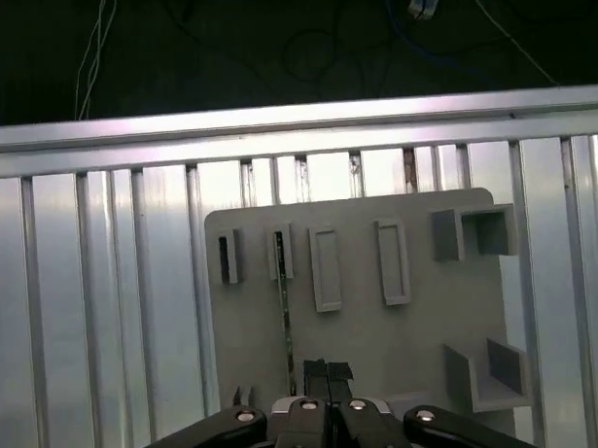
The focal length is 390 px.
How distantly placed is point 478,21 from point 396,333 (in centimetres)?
120.0

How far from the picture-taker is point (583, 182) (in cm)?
28.6

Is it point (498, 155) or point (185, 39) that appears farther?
point (185, 39)

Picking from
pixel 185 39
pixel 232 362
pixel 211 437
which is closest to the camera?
pixel 211 437

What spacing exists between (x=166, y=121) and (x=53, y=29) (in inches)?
44.85

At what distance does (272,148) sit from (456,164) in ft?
0.446

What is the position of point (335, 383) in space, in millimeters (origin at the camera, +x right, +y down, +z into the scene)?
(14, 59, 141)

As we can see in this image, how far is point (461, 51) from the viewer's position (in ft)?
3.728

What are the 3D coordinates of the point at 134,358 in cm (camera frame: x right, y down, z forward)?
(-11.8, 9.6, 27.4)

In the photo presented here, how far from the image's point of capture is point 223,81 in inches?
43.67

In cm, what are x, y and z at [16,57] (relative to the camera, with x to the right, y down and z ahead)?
(-81.6, -47.9, 110.5)

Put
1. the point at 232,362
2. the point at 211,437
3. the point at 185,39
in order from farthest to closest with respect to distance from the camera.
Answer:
the point at 185,39 > the point at 232,362 > the point at 211,437

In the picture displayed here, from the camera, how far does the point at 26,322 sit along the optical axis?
274 millimetres

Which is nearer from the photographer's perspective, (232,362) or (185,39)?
(232,362)

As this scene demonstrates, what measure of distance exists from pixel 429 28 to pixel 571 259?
105.9cm

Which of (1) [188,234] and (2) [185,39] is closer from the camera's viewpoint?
(1) [188,234]

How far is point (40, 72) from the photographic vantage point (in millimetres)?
1103

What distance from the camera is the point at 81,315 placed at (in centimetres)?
27.3

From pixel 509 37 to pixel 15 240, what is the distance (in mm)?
1324

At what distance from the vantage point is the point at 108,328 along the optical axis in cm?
27.5

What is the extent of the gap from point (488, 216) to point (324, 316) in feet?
0.428

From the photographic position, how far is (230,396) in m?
0.266

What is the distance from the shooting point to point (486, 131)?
0.935 ft
